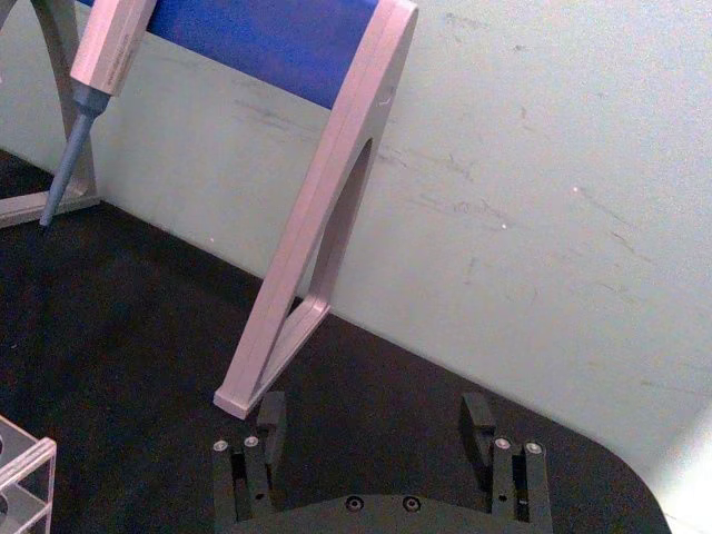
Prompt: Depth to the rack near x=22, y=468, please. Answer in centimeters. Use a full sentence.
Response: Seen from the camera, the rack near x=22, y=468 lies at a depth of 15.6 centimeters.

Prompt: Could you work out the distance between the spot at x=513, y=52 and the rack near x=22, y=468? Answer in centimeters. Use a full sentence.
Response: The distance separating the spot at x=513, y=52 and the rack near x=22, y=468 is roughly 38.5 centimeters.

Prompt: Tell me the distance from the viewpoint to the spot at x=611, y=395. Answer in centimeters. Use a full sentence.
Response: The distance from the camera to the spot at x=611, y=395 is 40.2 centimeters.

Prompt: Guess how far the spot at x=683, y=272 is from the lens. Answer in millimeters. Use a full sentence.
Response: Relative to the camera, the spot at x=683, y=272 sits at a depth of 354 millimeters.

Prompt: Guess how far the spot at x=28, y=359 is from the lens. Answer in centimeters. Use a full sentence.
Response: In camera coordinates, the spot at x=28, y=359 has a depth of 27.9 centimeters.

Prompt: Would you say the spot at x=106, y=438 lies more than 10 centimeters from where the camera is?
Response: yep

